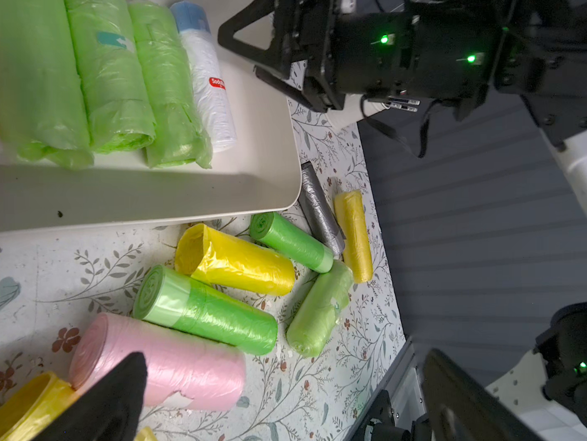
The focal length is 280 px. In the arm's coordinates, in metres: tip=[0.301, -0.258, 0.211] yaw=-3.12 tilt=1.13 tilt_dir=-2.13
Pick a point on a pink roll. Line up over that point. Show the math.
Pink roll: pixel (195, 368)
Going straight down, the gripper lands at: (113, 348)
Gap right in the picture ≈ 0.065 m
Gap up in the picture ≈ -0.016 m
Picture right, in the arm's axes = (cos(yaw), sin(yaw)) = (cos(-3.12), sin(-3.12)) = (-1.000, -0.022)
Picture up, in the arm's axes = (-sin(yaw), cos(yaw)) = (0.022, -1.000)
Move = gap right × picture right + gap up × picture up = 0.065 × (-1.000, -0.022) + (-0.016) × (0.022, -1.000) = (-0.065, 0.015) m
Target = tip + move = (0.301, -0.258) + (-0.065, 0.015) = (0.236, -0.243) m
Length of the move = √((-0.065)² + 0.015²) = 0.067 m
Lined up before the move (within 0.02 m)? 0.067 ≥ 0.02, so no
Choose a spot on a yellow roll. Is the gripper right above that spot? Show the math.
Yellow roll: pixel (214, 257)
Going straight down, the gripper lands at: (113, 348)
Gap right in the picture ≈ 0.071 m
Gap up in the picture ≈ 0.067 m
Picture right, in the arm's axes = (cos(yaw), sin(yaw)) = (cos(-3.12), sin(-3.12)) = (-1.000, -0.022)
Picture up, in the arm's axes = (-sin(yaw), cos(yaw)) = (0.022, -1.000)
Move = gap right × picture right + gap up × picture up = 0.071 × (-1.000, -0.022) + 0.067 × (0.022, -1.000) = (-0.070, -0.069) m
Target = tip + move = (0.301, -0.258) + (-0.070, -0.069) = (0.231, -0.327) m
Length of the move = √((-0.070)² + (-0.069)²) = 0.098 m
Lined up (within 0.02 m)? 0.098 ≥ 0.02, so no
